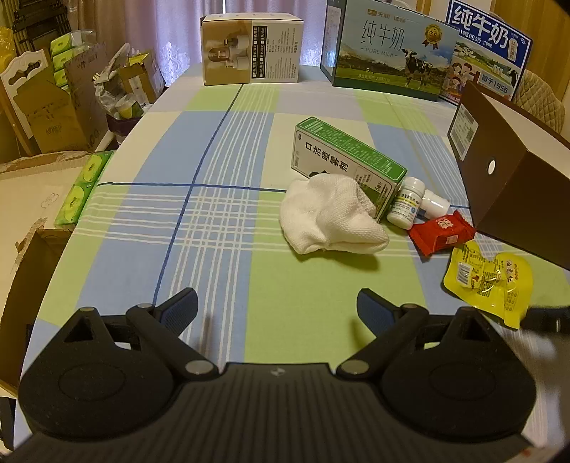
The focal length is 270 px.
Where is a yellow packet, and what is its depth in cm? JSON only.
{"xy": [497, 286], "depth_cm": 19.0}
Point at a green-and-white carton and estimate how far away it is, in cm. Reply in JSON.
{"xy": [323, 148], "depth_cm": 24.3}
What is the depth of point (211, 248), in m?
0.22
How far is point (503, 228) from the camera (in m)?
0.23
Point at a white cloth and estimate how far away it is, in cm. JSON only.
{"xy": [325, 211], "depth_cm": 19.4}
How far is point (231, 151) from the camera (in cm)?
30.8
